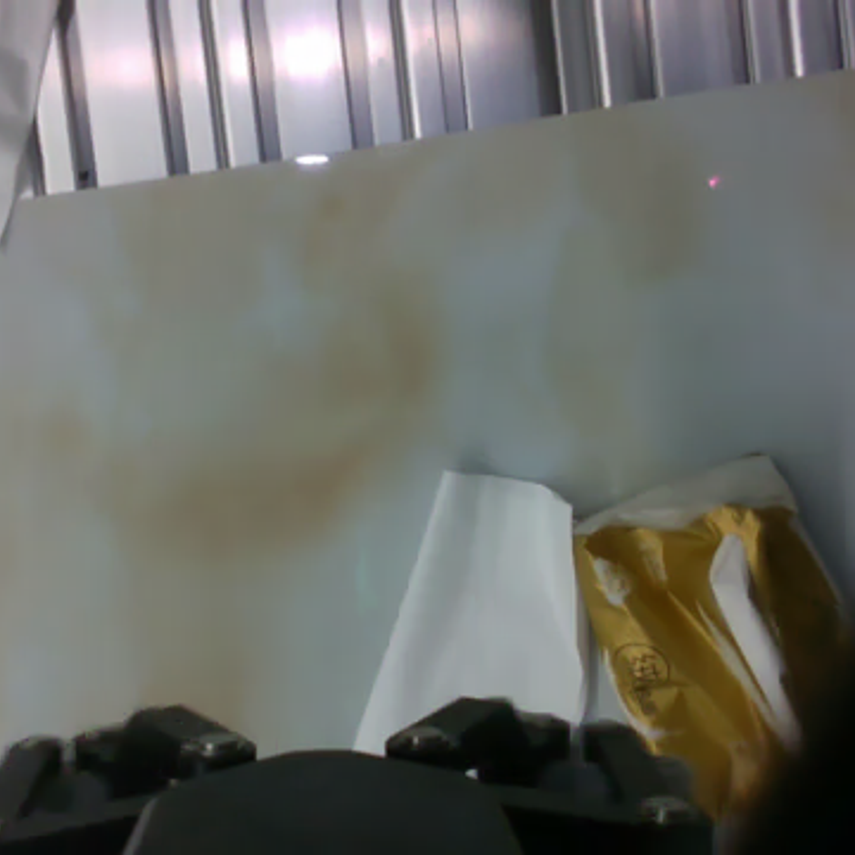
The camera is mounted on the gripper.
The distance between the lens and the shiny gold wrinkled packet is 394 mm.
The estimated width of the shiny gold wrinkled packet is 91 mm.
